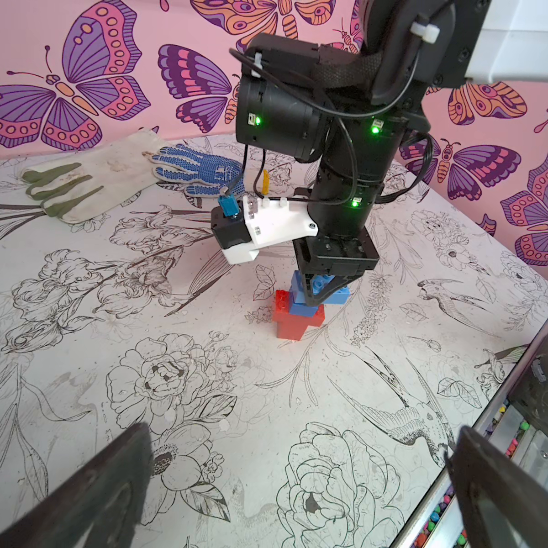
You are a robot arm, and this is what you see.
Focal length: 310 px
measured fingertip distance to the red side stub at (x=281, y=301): 287 mm
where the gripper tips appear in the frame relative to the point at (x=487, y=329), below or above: below
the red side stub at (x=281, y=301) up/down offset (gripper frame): down 118 mm
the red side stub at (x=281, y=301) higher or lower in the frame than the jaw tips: higher
